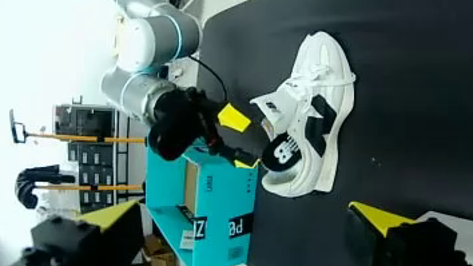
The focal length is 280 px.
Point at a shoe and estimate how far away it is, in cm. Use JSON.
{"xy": [309, 107], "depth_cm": 42.8}
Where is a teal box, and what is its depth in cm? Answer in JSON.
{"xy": [223, 195], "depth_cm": 60.3}
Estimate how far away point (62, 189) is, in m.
2.280
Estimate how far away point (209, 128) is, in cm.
44.9
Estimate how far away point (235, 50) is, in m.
0.771
